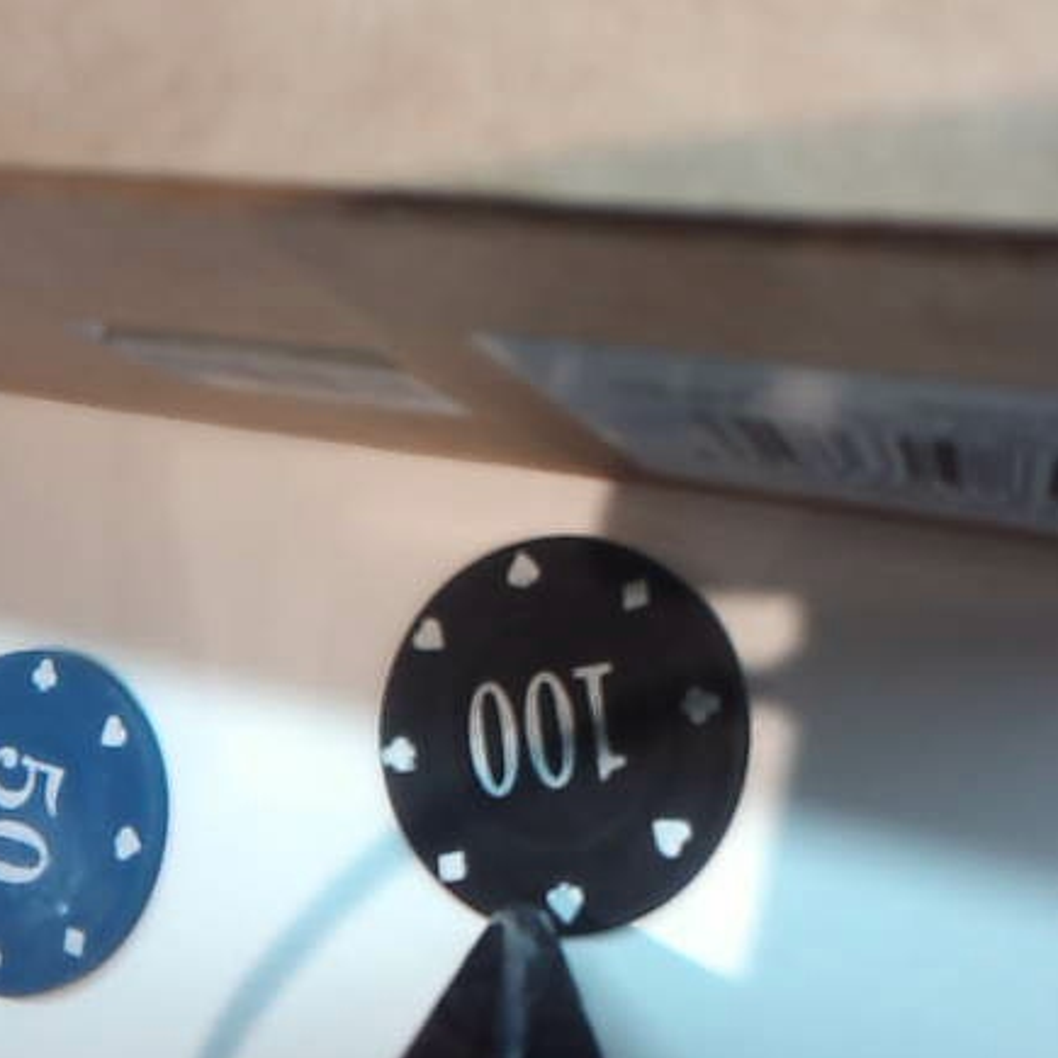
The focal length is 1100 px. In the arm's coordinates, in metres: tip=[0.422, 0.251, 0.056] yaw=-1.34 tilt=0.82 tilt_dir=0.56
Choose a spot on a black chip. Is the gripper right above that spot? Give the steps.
Black chip: at (567, 701)
Going straight down, the gripper lands at: (571, 908)
Gap right in the image ~ -0.001 m
Gap up in the image ~ 0.020 m
Image right, in the arm's axes = (cos(yaw), sin(yaw)) = (cos(-1.34), sin(-1.34)) = (0.229, -0.973)
Image up, in the arm's axes = (-sin(yaw), cos(yaw)) = (0.973, 0.229)
Move = gap right * image right + gap up * image up = -0.001 * (0.229, -0.973) + 0.020 * (0.973, 0.229) = (0.019, 0.006) m
Goal = tip + move = (0.422, 0.251) + (0.019, 0.006) = (0.441, 0.257) m
Length of the move = sqrt(0.019**2 + 0.006**2) = 0.01992 m
Lined up (within 0.02 m)? 0.01992 < 0.02, so yes
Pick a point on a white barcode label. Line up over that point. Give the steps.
White barcode label: at (1049, 463)
Going straight down, the gripper lands at: (571, 908)
Gap right in the image ~ 0.044 m
Gap up in the image ~ 0.034 m
Image right, in the arm's axes = (cos(yaw), sin(yaw)) = (cos(-1.34), sin(-1.34)) = (0.229, -0.973)
Image up, in the arm's axes = (-sin(yaw), cos(yaw)) = (0.973, 0.229)
Move = gap right * image right + gap up * image up = 0.044 * (0.229, -0.973) + 0.034 * (0.973, 0.229) = (0.043, -0.035) m
Goal = tip + move = (0.422, 0.251) + (0.043, -0.035) = (0.465, 0.216) m
Length of the move = sqrt(0.043**2 + (-0.035)**2) = 0.055 m
Already lined up (within 0.02 m)? 0.055 >= 0.02, so no
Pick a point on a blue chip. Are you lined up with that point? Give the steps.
Blue chip: at (32, 803)
Going straight down, the gripper lands at: (571, 908)
Gap right in the image ~ -0.067 m
Gap up in the image ~ 0.008 m
Image right, in the arm's axes = (cos(yaw), sin(yaw)) = (cos(-1.34), sin(-1.34)) = (0.229, -0.973)
Image up, in the arm's axes = (-sin(yaw), cos(yaw)) = (0.973, 0.229)
Move = gap right * image right + gap up * image up = -0.067 * (0.229, -0.973) + 0.008 * (0.973, 0.229) = (-0.008, 0.067) m
Goal = tip + move = (0.422, 0.251) + (-0.008, 0.067) = (0.414, 0.318) m
Length of the move = sqrt((-0.008)**2 + 0.067**2) = 0.067 m
Lined up (within 0.02 m)? 0.067 >= 0.02, so no
